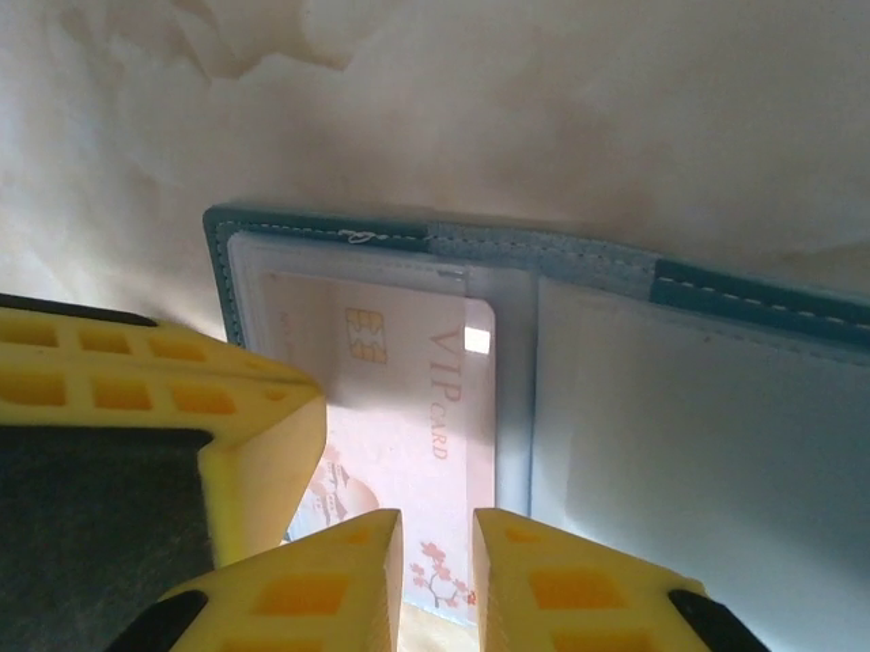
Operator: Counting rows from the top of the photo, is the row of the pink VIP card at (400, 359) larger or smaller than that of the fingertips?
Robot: smaller
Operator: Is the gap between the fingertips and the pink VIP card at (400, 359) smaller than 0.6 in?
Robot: no
